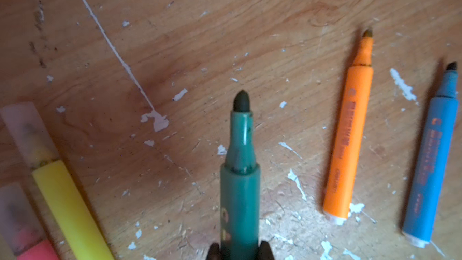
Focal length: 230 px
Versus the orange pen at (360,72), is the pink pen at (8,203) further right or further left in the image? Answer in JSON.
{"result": "left"}

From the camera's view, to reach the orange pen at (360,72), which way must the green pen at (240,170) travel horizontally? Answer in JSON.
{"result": "right"}

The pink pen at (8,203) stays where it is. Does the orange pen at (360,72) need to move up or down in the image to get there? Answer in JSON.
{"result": "down"}

